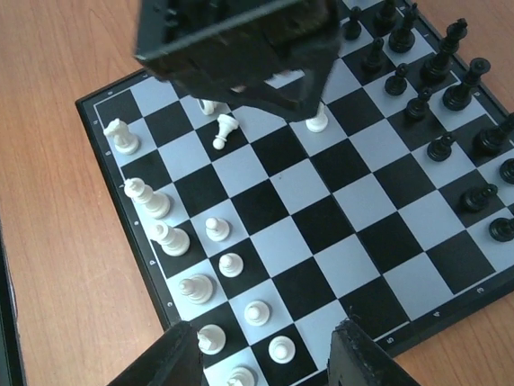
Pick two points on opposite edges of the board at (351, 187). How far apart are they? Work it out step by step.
True span ≈ 24.8 cm
Edge pixels: (143, 273), (471, 139)
Apparent span = √((471 - 143)² + (273 - 139)²) = 354 px
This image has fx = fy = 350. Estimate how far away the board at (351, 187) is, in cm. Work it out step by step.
Distance from the camera = focal length · true span / apparent span = 350 · 24.8 / 354 = 24.5 cm
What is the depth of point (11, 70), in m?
0.33
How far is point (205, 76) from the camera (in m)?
0.13
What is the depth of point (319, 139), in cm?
25.7
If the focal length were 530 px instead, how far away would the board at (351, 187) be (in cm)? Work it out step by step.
Distance from the camera = focal length · true span / apparent span = 530 · 24.8 / 354 = 37.1 cm
